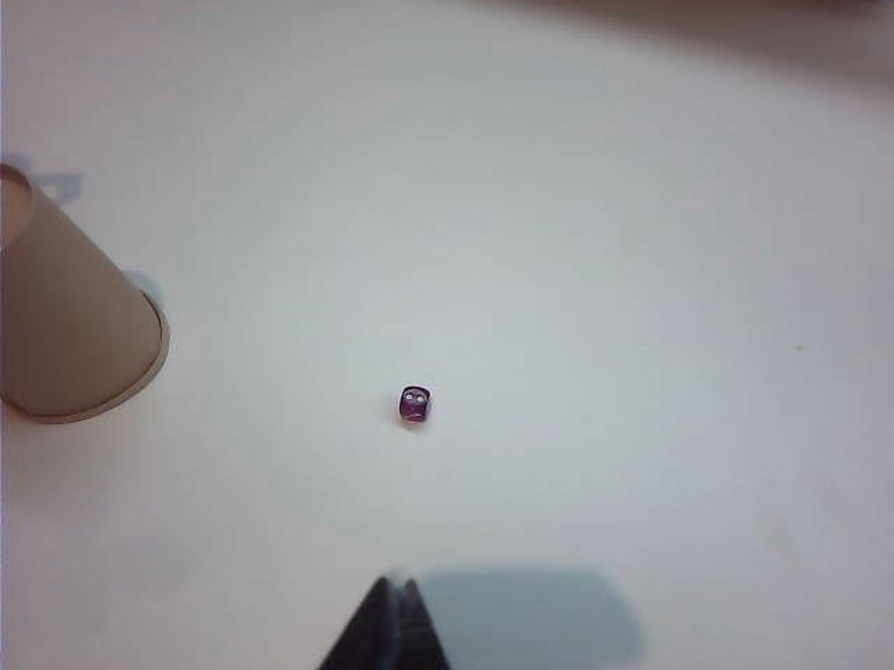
Only counting the approach direction, the tiny dark purple die at (414,398) is forward of the fingertip plane by 157 mm.
